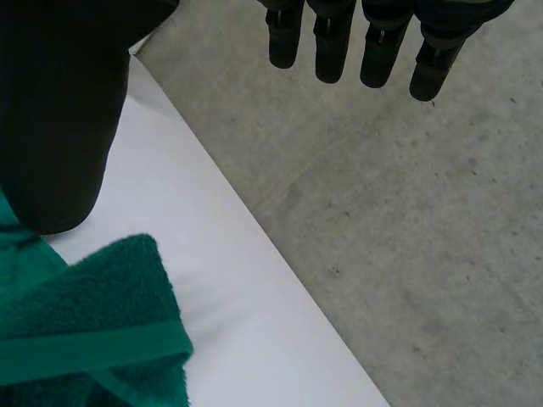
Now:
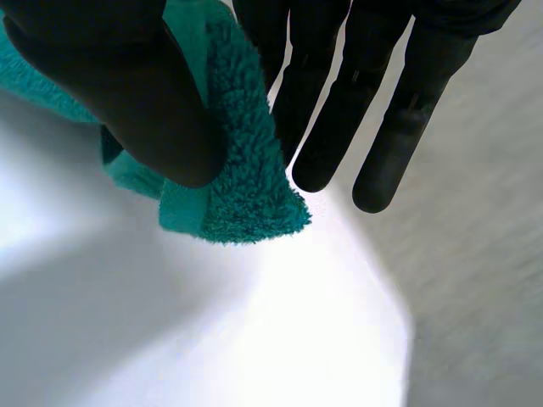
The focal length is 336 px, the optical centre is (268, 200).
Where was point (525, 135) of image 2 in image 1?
[539, 298]
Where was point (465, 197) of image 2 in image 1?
[497, 355]
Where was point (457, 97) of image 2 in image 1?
[471, 263]
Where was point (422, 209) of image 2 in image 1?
[458, 366]
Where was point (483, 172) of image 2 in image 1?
[508, 331]
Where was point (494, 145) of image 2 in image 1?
[513, 306]
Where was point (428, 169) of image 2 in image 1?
[456, 327]
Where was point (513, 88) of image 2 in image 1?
[518, 258]
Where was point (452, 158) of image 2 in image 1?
[477, 318]
